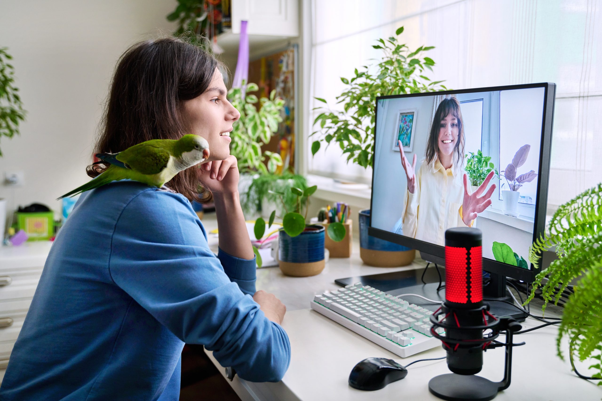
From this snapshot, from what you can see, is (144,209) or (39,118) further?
(39,118)

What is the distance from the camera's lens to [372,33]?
70.9 inches

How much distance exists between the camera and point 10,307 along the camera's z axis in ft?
6.12

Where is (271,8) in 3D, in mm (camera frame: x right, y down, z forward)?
(-142, -922, 2201)

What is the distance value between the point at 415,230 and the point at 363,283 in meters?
0.20

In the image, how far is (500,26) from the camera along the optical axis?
4.10ft

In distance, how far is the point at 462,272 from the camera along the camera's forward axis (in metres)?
0.57

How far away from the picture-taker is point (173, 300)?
64 centimetres

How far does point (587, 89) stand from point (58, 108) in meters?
2.53

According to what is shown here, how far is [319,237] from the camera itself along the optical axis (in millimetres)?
1315

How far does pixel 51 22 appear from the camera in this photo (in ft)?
8.22

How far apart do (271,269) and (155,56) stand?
74 cm

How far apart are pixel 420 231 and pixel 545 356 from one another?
0.37 m

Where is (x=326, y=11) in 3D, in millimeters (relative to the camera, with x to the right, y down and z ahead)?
(117, -859, 2084)

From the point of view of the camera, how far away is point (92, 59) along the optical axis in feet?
8.60

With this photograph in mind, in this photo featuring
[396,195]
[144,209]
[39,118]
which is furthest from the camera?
[39,118]

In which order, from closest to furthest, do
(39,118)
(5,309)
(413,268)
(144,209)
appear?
(144,209)
(413,268)
(5,309)
(39,118)

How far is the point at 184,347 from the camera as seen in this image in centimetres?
135

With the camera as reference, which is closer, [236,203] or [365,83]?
[236,203]

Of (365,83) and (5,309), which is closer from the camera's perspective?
(365,83)

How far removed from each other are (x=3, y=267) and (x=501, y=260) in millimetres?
1904

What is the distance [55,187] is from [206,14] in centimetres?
128

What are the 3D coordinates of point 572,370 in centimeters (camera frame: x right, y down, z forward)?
(40, 25, 67)
